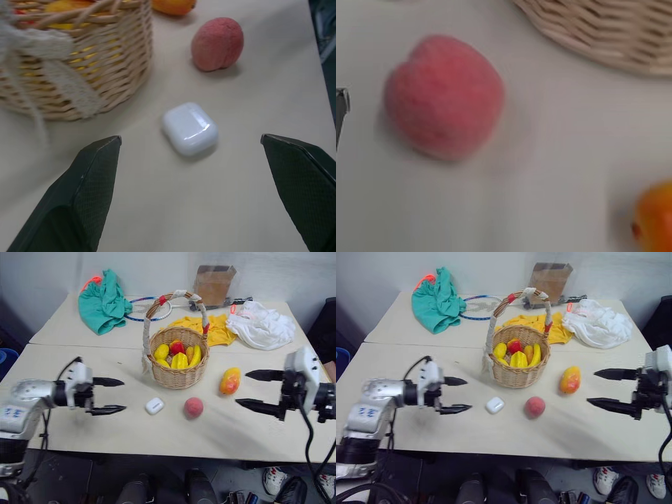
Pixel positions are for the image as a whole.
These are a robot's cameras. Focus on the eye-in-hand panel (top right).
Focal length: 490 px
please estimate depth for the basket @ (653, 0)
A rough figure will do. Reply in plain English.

The depth of the basket @ (653, 0) is 24 cm.

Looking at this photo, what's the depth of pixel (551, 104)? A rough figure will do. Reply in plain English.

Measured from the camera, pixel (551, 104) is 28 cm away.

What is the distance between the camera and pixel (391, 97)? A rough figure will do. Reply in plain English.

The estimated depth of pixel (391, 97) from the camera is 23 cm.

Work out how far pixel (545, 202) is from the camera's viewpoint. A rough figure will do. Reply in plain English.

Pixel (545, 202) appears at a camera distance of 26 cm.

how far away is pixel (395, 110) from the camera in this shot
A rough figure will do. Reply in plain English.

From the viewpoint of this photo, pixel (395, 110) is 23 cm away.

